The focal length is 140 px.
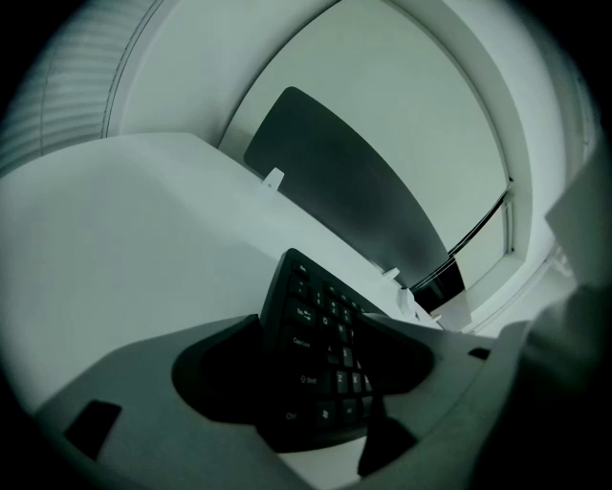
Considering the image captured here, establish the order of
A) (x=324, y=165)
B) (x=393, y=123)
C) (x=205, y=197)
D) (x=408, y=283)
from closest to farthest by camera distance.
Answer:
(x=205, y=197) → (x=324, y=165) → (x=393, y=123) → (x=408, y=283)

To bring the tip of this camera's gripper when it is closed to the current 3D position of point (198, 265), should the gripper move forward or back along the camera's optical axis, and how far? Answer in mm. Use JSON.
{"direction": "forward", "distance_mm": 29}

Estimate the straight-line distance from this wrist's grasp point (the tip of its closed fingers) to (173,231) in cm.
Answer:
18.4

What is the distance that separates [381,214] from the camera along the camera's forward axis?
1.253 feet

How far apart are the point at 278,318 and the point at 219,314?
0.073 metres

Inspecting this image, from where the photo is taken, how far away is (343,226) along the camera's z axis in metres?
0.422

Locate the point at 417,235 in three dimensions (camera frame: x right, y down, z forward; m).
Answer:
(0.363, -0.031, 0.398)

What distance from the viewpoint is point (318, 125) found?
0.914ft

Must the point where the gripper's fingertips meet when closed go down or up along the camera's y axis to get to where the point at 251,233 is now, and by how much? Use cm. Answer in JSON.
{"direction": "up", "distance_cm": 7.2}

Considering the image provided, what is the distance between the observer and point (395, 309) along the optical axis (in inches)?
14.88

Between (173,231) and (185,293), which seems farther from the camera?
(173,231)

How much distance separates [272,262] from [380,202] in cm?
32.9

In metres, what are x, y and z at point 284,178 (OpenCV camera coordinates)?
(-0.054, -0.178, 0.362)

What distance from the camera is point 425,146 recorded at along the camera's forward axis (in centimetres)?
39.6

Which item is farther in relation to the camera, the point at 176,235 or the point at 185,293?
the point at 176,235

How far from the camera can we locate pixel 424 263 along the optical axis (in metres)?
0.454

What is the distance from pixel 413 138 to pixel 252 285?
0.684 meters

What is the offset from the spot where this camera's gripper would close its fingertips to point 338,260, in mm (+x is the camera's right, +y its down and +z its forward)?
(73, -16, 236)

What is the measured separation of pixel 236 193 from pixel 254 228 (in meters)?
0.097

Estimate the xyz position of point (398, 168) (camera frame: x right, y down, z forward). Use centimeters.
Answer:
(35.7, -29.3, 45.9)

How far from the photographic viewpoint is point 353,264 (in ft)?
1.270

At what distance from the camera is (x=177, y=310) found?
99mm

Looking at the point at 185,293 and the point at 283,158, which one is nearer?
the point at 185,293

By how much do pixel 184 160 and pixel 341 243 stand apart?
1.495 ft

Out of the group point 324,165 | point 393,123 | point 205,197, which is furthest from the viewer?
point 393,123

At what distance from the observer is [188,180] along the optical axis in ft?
0.669

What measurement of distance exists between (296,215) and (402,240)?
0.344 m
